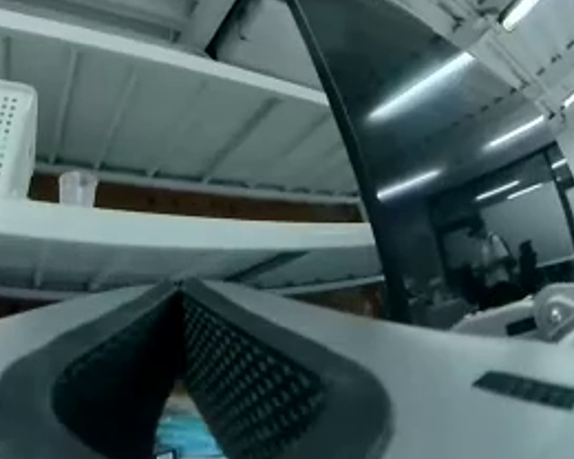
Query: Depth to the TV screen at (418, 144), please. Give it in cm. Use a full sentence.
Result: The camera sees the TV screen at (418, 144) at a depth of 32.9 cm.
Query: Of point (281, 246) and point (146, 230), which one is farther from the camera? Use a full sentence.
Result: Depth comparison of point (146, 230) and point (281, 246): the farther is point (281, 246).
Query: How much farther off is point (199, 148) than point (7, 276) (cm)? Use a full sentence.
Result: The offset in depth of point (199, 148) relative to point (7, 276) is 38.8 cm.
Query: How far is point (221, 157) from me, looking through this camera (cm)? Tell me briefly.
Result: The camera is separated from point (221, 157) by 115.0 cm.
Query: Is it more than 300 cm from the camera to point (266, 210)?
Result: Nope.
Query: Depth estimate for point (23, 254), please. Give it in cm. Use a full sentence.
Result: The distance between the camera and point (23, 254) comes out to 54.3 cm.
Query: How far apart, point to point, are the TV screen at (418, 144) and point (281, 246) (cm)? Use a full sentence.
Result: The estimated distance from point (281, 246) to the TV screen at (418, 144) is 34.8 cm.
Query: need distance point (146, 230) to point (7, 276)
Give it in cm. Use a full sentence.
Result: A string stretched from point (146, 230) to point (7, 276) would measure 53.9 cm.
